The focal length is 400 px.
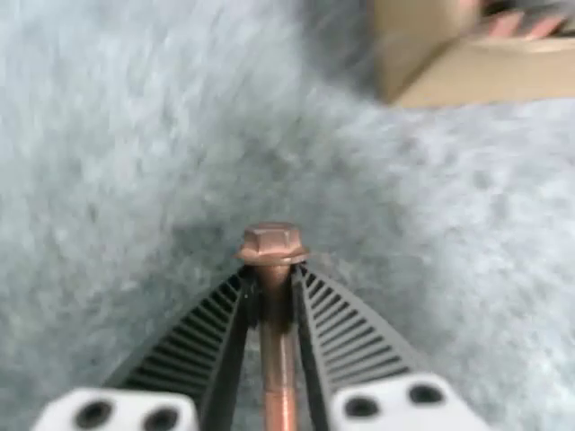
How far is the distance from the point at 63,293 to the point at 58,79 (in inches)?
3.11

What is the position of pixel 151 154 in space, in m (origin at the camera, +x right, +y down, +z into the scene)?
(-0.051, -0.023, 0.152)

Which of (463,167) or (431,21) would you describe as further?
(463,167)

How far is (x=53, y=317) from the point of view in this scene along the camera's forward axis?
13.6 cm

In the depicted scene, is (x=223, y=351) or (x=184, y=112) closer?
(x=223, y=351)

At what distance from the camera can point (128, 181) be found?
0.149 meters

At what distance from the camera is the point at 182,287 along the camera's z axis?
0.144m

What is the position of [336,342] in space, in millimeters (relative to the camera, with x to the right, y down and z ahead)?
(11, 29, 92)

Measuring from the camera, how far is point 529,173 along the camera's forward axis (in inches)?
6.87

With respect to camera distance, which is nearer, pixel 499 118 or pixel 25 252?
pixel 25 252

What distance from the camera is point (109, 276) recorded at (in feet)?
0.464

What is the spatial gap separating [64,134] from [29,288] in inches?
2.20

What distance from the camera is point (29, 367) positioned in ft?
0.434

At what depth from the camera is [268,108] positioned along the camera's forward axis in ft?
0.533

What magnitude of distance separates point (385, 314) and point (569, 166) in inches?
4.26

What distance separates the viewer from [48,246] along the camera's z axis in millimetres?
140

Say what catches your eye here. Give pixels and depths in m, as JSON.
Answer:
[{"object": "copper bolt", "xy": [270, 243], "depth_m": 0.123}]

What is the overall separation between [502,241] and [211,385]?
0.135 m
